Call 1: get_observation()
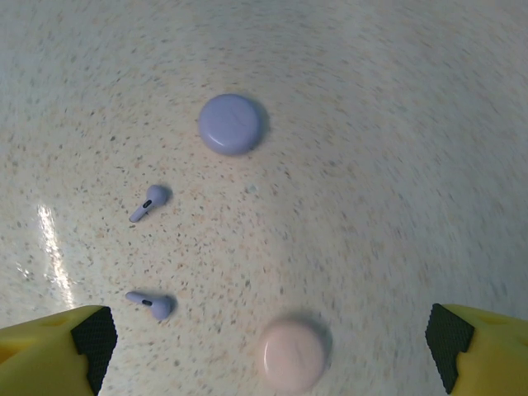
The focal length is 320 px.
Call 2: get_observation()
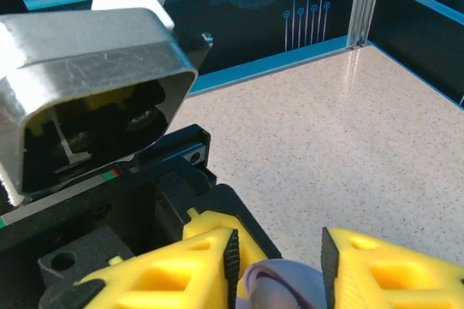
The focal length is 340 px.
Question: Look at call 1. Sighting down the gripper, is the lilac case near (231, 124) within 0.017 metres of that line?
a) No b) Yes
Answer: a)

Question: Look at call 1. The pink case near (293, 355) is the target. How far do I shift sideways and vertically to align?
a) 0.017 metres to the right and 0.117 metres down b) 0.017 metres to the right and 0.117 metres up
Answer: a)

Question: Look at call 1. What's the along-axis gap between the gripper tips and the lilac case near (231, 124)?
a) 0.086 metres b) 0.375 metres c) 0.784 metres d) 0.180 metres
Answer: d)

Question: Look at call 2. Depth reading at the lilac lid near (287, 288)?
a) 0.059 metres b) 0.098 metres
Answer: b)

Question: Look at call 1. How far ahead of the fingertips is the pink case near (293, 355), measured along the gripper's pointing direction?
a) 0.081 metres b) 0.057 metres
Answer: a)

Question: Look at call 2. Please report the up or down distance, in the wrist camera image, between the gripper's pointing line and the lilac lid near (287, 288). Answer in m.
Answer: 0.015 metres down

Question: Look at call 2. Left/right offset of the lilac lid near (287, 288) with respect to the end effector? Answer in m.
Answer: 0.002 metres to the right

